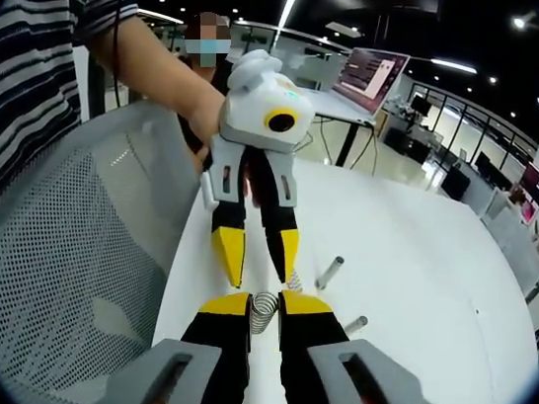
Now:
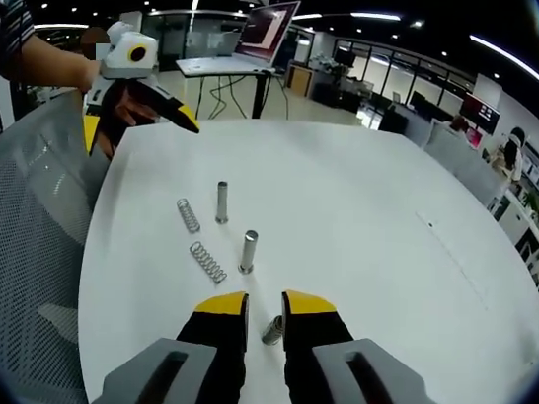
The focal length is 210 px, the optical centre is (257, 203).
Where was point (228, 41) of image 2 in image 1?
[309, 66]
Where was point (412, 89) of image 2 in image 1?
[478, 148]
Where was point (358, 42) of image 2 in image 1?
[434, 90]
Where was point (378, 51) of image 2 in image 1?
[452, 103]
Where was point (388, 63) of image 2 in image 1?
[459, 117]
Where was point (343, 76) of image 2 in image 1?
[416, 124]
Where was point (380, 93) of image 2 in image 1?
[448, 147]
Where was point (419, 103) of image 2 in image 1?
[483, 164]
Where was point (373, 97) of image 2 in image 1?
[441, 150]
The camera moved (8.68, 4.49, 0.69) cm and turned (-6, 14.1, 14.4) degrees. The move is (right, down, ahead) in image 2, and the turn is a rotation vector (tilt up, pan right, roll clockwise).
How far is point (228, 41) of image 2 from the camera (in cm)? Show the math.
In image 1: (309, 66)
Lens distortion: too large to triangulate
Depth ≈ 398.9 cm
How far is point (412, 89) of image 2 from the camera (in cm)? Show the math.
In image 1: (478, 148)
Lens distortion: too large to triangulate
Depth ≈ 344.9 cm
